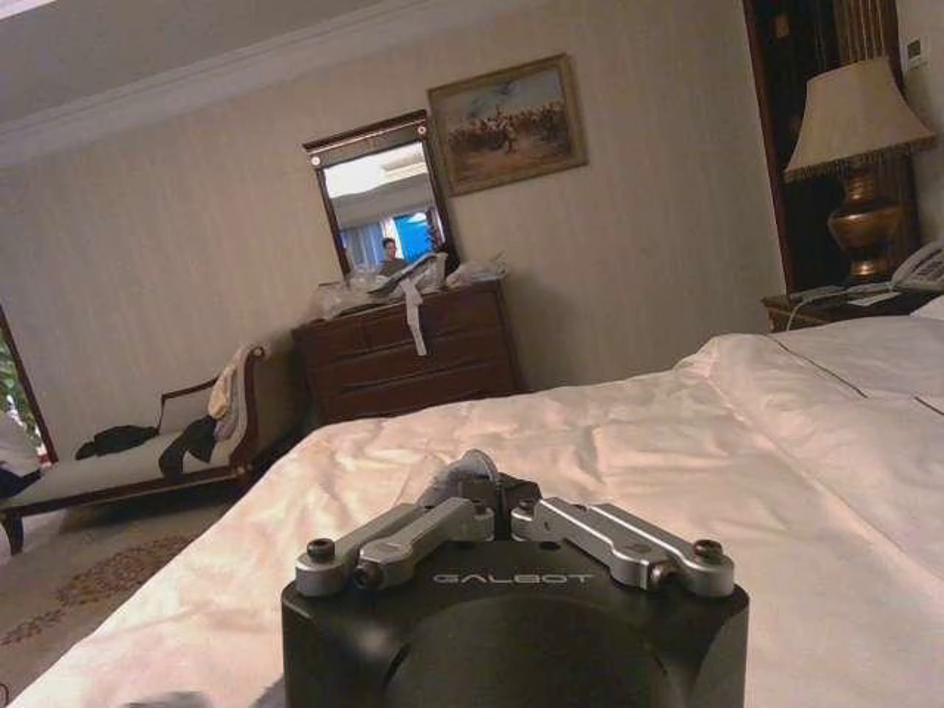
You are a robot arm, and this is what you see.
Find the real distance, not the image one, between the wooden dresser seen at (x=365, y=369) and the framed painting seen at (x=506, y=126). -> roughly 1.62 m
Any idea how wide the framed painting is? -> About 0.84 m across.
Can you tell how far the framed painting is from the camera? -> 3.34 m.
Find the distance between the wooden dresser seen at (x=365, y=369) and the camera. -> Roughly 3.18 m.
